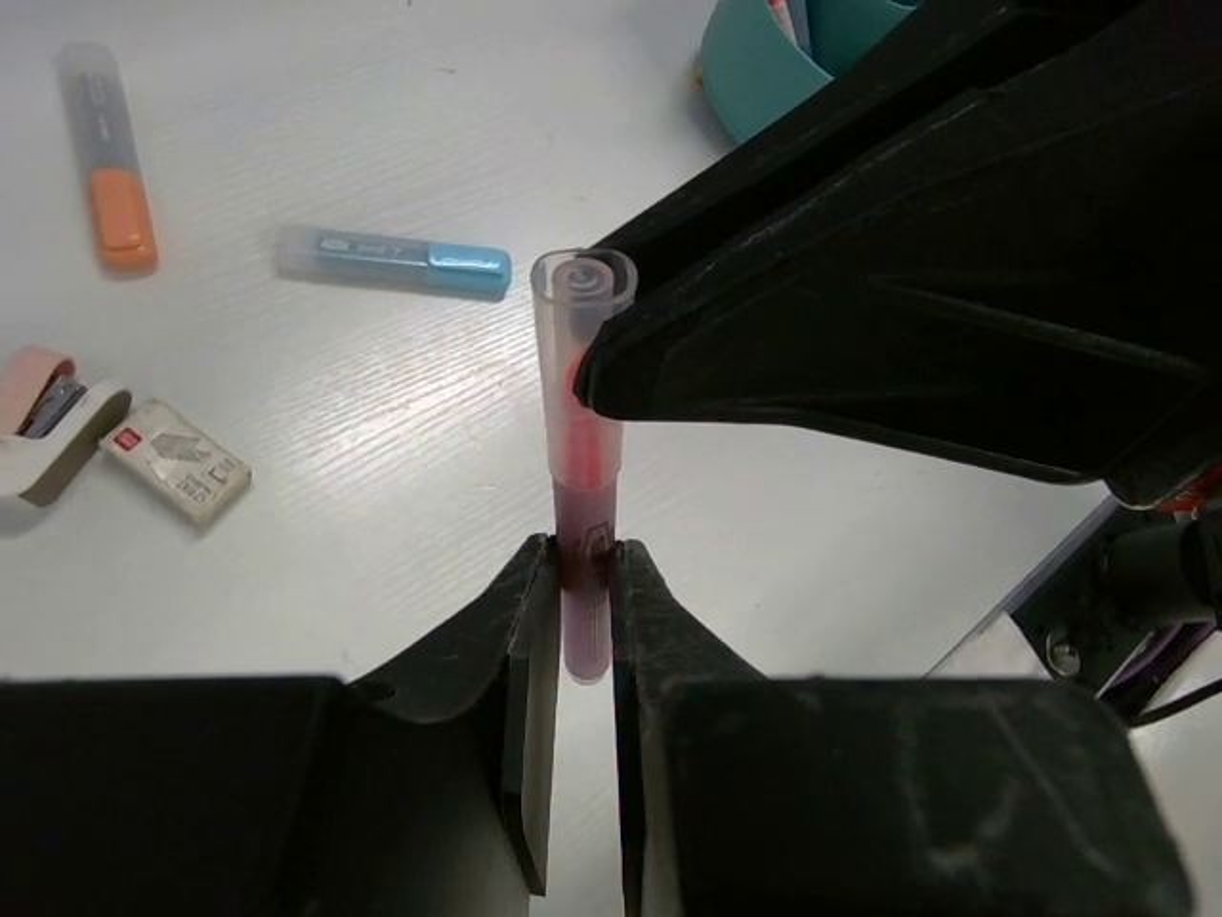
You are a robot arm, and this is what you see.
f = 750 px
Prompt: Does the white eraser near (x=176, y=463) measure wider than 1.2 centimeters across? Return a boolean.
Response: true

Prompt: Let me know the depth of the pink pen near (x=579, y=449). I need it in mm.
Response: around 118 millimeters

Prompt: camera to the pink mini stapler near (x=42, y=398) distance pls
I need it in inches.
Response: around 12.0 inches

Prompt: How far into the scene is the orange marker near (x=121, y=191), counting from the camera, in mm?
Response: around 340 millimeters

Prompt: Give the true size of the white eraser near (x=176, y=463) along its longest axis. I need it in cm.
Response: around 5.5 centimeters

